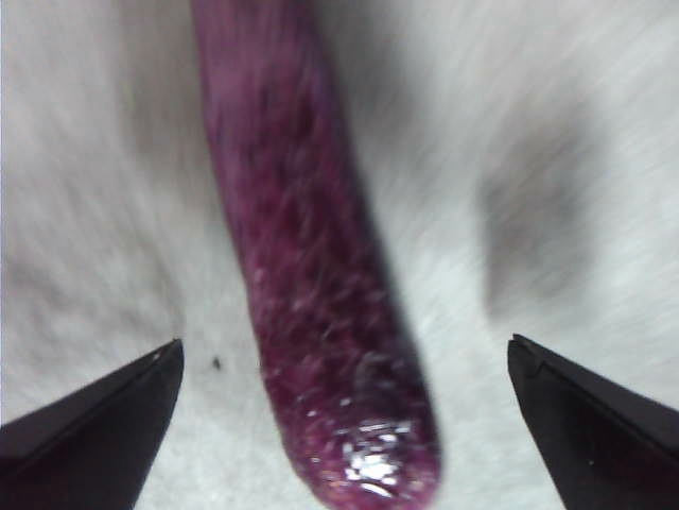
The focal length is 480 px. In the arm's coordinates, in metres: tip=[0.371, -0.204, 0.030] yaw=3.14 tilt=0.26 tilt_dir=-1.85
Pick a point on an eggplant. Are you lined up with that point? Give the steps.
Eggplant: at (307, 276)
Where the gripper would land: (347, 353)
Offset right in the picture ≈ -0.010 m
Offset up in the picture ≈ 0.026 m
Picture right, in the arm's axes = (cos(yaw), sin(yaw)) = (cos(3.14), sin(3.14)) = (-1.000, 0.002)
Picture up, in the arm's axes = (-sin(yaw), cos(yaw)) = (-0.002, -1.000)
Move = offset right · picture right + offset up · picture up = -0.010 · (-1.000, 0.002) + 0.026 · (-0.002, -1.000) = (0.010, -0.026) m
Goal = tip + move = (0.371, -0.204) + (0.010, -0.026) = (0.381, -0.230) m
Length of the move = √(0.010² + (-0.026)²) = 0.028 m
Lined up (within 0.02 m)? 0.028 ≥ 0.02, so no
